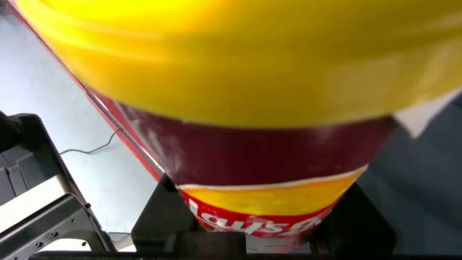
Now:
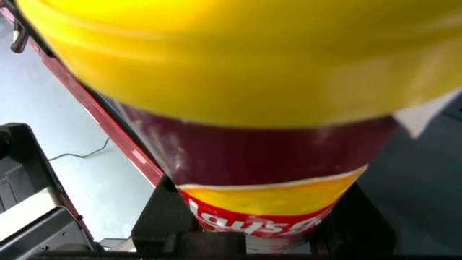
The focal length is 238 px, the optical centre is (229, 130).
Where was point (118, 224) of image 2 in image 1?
[121, 219]
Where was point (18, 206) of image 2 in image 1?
[28, 192]
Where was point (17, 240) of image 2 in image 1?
[28, 226]
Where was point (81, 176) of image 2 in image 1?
[86, 172]
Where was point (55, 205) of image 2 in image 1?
[65, 192]
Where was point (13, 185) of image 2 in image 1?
[23, 173]
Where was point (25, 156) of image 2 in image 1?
[35, 144]
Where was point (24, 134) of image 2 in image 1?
[34, 124]
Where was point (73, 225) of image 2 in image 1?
[81, 212]
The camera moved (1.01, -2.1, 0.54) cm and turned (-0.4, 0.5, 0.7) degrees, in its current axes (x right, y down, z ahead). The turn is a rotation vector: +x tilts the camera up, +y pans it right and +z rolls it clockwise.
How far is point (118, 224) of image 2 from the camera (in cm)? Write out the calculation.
Match in image 1: (121, 219)
Lens distortion: small
With the camera's turn undone = (121, 219) rotated by (0.4, -0.5, -0.7) degrees = (120, 219)
Parallax in y = 219 - 224 = -5 px, too small to triangulate
Estimated depth ~ 117.8 cm
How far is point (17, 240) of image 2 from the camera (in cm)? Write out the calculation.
Match in image 1: (28, 226)
Lens distortion: small
With the camera's turn undone = (28, 226) rotated by (0.4, -0.5, -0.7) degrees = (26, 227)
Parallax in y = 227 - 240 = -13 px
Pixels from centre = 227 - 130 = 97 px
Depth = (focal length * move down - pixels from centre * move ahead) / parallax = (238 * (-2.1) - 97 * 0.54) / (-13) = (-499.8 - 52.38) / (-13) = -552.18 / (-13) = 42.5 cm
